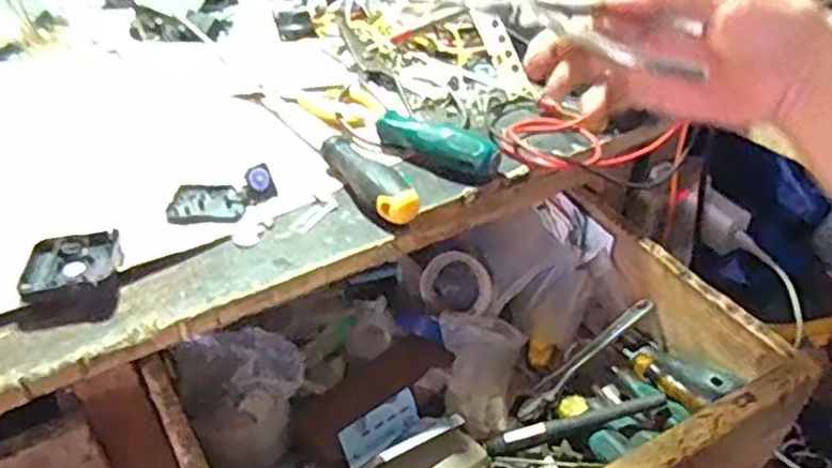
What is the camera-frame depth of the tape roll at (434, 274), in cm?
62.1
